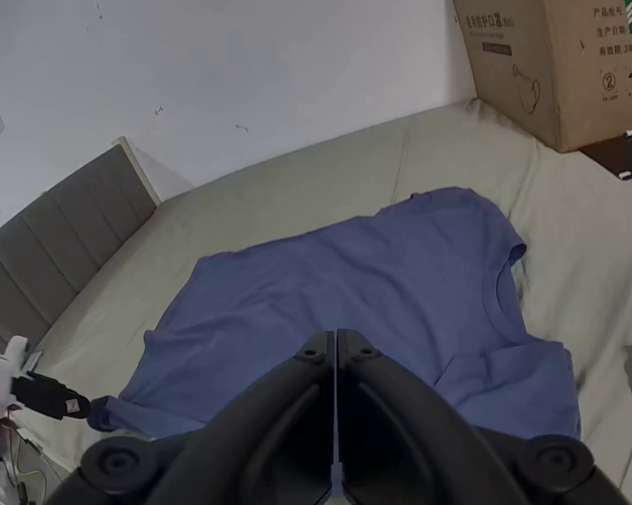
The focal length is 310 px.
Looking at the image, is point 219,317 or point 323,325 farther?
point 219,317

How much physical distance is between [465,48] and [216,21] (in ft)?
3.06

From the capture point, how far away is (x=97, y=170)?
1.07m

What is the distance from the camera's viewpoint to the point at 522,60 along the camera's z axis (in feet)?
1.70

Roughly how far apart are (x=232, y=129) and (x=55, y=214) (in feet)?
2.54

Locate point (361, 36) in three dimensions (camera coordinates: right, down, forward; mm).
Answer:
(153, -746, 899)

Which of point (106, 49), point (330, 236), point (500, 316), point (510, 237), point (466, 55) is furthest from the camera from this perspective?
point (106, 49)

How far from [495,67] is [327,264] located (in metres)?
0.76

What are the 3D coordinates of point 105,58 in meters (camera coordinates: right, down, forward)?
(-0.965, -0.819, 1.003)

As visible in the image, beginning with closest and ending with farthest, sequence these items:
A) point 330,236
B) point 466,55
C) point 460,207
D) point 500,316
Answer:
1. point 500,316
2. point 460,207
3. point 330,236
4. point 466,55

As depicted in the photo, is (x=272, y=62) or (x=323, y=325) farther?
(x=272, y=62)

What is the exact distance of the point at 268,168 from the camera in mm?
1117

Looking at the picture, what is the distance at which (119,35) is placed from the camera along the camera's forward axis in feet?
3.07

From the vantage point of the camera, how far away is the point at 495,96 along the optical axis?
0.79 metres

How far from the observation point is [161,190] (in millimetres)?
1403

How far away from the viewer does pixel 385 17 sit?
845mm

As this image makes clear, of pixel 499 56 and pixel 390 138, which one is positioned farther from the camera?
pixel 390 138

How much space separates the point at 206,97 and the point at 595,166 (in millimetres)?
1286

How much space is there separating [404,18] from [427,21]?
0.276 ft

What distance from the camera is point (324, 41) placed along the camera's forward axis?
3.038ft

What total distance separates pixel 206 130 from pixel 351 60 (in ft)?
2.16

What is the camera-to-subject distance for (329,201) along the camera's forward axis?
2.353ft

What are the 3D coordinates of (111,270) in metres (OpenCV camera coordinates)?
(-0.702, 0.085, 0.938)
